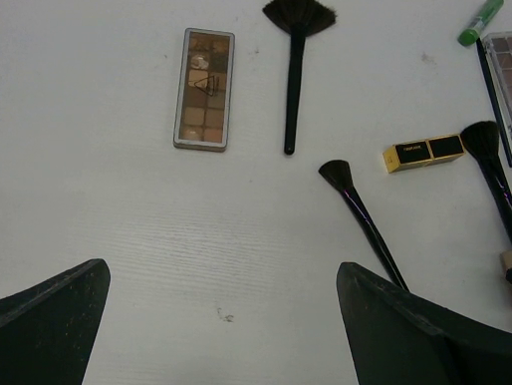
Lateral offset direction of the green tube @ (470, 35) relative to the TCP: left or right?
right

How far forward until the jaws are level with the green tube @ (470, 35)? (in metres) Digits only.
0.346

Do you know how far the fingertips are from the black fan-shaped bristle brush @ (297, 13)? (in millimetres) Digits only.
366

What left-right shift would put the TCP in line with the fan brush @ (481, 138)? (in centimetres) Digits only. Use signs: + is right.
25.7

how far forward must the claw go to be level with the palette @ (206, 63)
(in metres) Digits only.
0.293

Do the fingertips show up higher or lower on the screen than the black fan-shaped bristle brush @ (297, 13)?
Lower.

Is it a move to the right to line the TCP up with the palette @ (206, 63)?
No.

